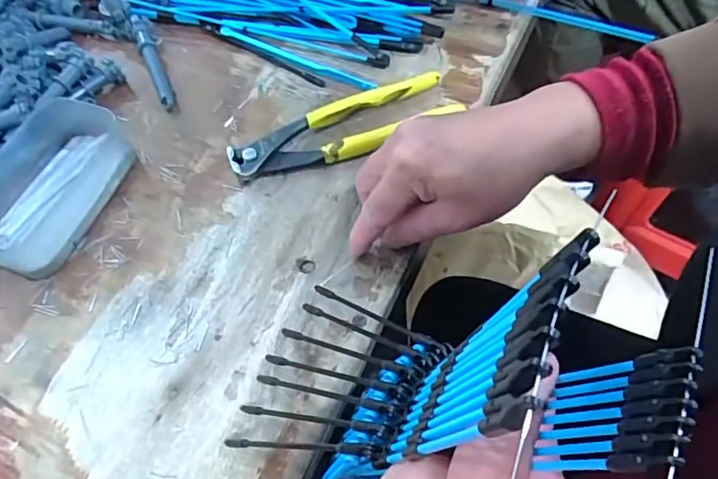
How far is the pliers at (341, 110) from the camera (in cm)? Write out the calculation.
Edges: (227, 159), (440, 81)
Actual size across the line of sight: about 15.8 cm
Size in pixels = sqrt((440 - 227)^2 + (159 - 81)^2) = 227 px
Focal length: about 560 px
Distance = focal length * actual size / size in pixels = 560 * 15.8 / 227 = 39.0 cm
